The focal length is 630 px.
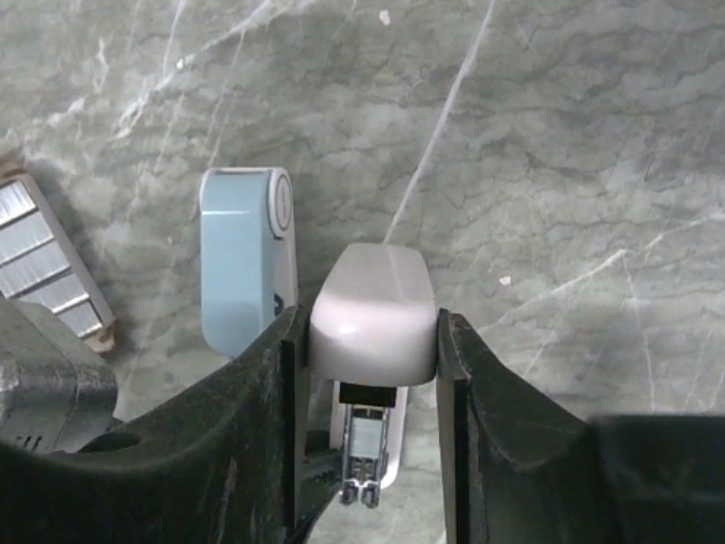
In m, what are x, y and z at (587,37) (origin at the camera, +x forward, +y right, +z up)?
(0.216, 0.080, 0.083)

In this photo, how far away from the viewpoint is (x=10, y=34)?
0.247m

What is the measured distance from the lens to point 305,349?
0.457 ft

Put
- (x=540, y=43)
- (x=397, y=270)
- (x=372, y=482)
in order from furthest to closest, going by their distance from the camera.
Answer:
(x=372, y=482), (x=540, y=43), (x=397, y=270)

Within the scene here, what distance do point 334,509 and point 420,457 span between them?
4.8cm

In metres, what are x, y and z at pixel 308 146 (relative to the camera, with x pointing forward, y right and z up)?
(0.242, -0.020, 0.048)

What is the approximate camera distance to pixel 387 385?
0.133 m

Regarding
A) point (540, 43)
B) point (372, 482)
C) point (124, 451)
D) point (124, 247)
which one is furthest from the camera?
point (124, 247)

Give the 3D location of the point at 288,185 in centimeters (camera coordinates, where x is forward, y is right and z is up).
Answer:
(24.2, -2.8, 3.3)

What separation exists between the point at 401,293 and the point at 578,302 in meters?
0.128

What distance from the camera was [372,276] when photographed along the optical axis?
0.507 ft

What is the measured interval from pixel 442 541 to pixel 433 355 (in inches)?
7.16

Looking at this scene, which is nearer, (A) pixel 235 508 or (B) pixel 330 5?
(A) pixel 235 508

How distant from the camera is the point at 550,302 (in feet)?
0.806

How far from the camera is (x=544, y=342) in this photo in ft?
0.822

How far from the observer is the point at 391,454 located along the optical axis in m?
0.256

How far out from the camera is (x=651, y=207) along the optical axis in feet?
0.752

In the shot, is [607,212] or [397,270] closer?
[397,270]

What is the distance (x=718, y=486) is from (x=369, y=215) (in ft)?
0.715

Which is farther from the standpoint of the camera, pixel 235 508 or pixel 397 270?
pixel 397 270

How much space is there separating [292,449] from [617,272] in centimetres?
16.4

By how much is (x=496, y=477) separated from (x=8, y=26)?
26.0 cm

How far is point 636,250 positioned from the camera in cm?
23.5
